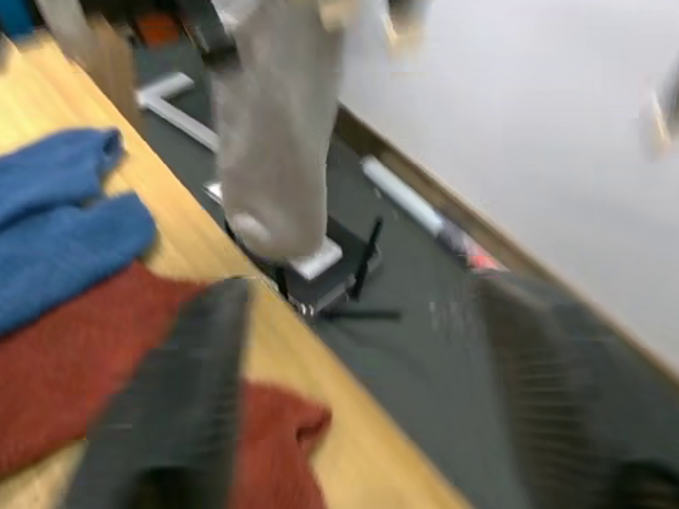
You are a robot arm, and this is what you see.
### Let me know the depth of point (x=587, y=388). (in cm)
About 6.8 cm.

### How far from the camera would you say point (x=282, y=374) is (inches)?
About 12.2 in.

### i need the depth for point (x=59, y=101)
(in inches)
About 18.4 in.

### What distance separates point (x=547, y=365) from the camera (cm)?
About 7.6 cm.

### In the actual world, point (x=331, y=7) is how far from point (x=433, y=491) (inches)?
About 8.9 in.

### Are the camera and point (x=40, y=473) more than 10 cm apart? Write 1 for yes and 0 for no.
1

